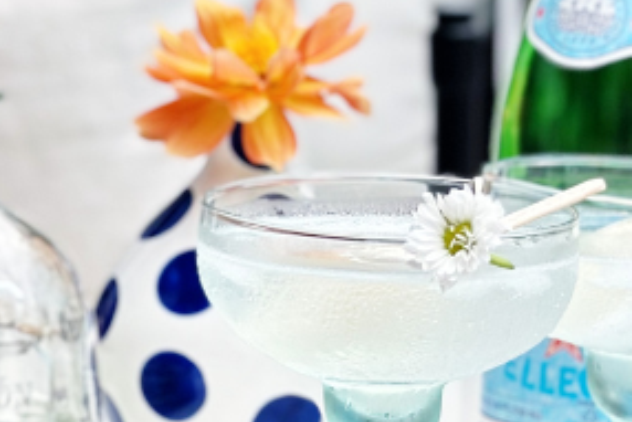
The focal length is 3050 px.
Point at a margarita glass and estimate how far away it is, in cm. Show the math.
Location: (376, 310)
Edges: (208, 199), (474, 372)
Size in the image = sqrt((474 - 208)^2 + (372 - 199)^2) = 317 px
Real size: about 12.1 cm
Distance from the camera = focal length * real size / size in the image = 3050 * 12.1 / 317 = 116.4 cm
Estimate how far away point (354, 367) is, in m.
1.163
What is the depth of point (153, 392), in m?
1.350
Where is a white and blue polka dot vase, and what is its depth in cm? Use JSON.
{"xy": [199, 361], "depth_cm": 134.2}
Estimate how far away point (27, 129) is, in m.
1.961
